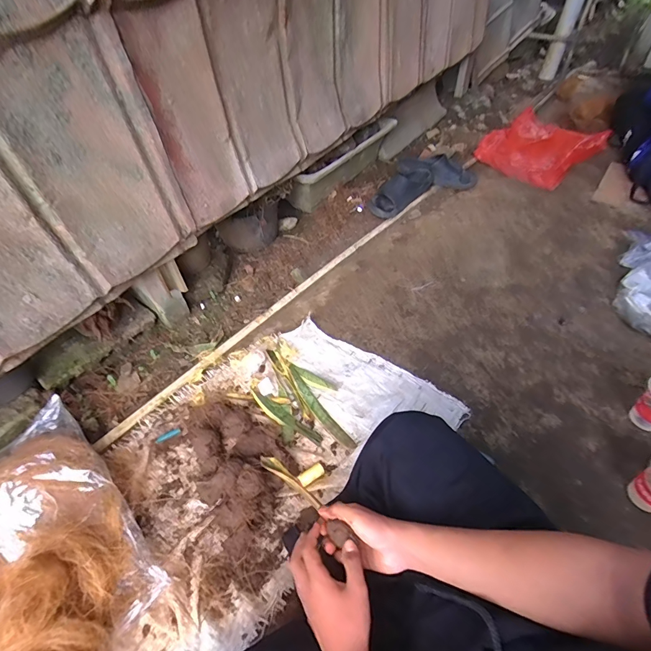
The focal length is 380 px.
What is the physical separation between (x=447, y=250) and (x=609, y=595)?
1.050m

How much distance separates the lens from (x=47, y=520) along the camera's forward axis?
25.88 inches

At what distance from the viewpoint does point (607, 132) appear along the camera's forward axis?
1.760 metres

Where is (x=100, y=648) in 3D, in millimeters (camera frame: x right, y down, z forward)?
(-327, 471, 552)

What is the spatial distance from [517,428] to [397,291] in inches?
19.09

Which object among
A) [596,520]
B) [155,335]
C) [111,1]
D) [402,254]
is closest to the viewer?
[111,1]

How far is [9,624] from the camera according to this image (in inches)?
20.06

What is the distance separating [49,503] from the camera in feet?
2.194

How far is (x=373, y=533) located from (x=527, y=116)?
1884 mm

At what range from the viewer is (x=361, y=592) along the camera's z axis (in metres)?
0.462

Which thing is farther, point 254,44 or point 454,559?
point 254,44

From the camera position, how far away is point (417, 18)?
108.5 centimetres

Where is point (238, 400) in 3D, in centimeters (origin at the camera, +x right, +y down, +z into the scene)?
(-20.3, 17.5, 88.8)

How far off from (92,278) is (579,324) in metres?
1.181

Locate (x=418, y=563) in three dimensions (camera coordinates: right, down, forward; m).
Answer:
(0.116, 0.297, 0.474)

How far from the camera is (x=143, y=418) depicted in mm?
859

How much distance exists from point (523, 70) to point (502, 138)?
0.824 meters

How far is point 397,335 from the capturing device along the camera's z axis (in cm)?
102.1

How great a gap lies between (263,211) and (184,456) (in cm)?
68.7

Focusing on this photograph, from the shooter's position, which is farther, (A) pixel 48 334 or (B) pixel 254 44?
(B) pixel 254 44

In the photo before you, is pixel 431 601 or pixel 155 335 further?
pixel 155 335

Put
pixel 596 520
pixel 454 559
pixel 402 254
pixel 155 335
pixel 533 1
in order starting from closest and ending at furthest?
1. pixel 454 559
2. pixel 596 520
3. pixel 155 335
4. pixel 402 254
5. pixel 533 1

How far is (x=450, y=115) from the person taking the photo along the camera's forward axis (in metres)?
1.671
